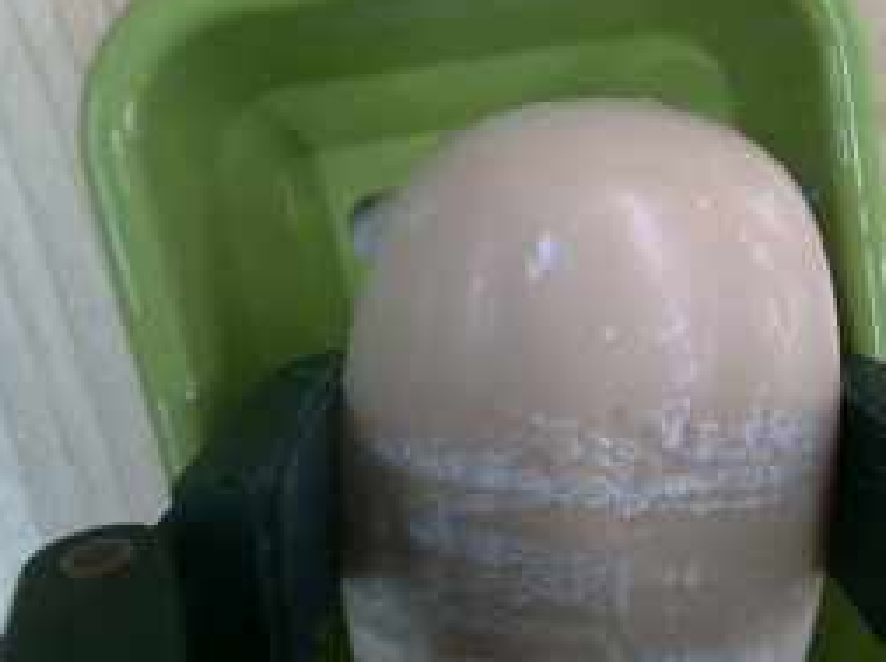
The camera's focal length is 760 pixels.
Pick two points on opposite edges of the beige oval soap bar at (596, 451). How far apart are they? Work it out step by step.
Actual size ≈ 5.4 cm
Endpoints: (348, 451), (831, 451)
Size in pixels = 831 - 348 = 483 px
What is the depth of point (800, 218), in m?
0.09
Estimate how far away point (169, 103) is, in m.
0.08
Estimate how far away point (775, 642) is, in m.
0.09
